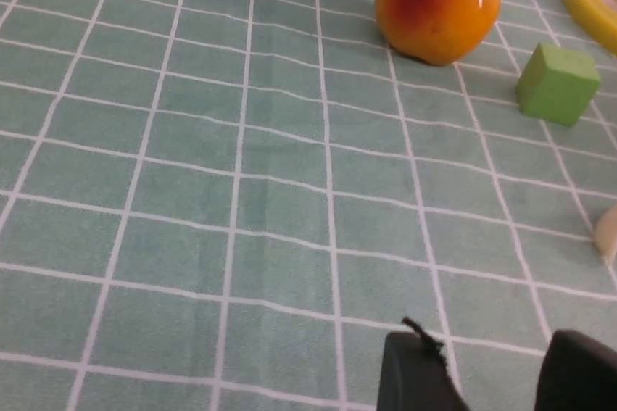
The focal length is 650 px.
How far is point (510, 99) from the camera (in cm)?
42.7
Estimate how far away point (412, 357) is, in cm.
10.3
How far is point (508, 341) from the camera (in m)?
0.281
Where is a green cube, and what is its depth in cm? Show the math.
Pixel: (559, 80)
Edges: (548, 120), (567, 50)
Span in the image = √((567 − 548)² + (120 − 50)²) = 73 px
Actual span ≈ 4.4 cm
Distance from the camera = focal length × actual span / span in the image = 650 × 4.4 / 73 = 39.2 cm
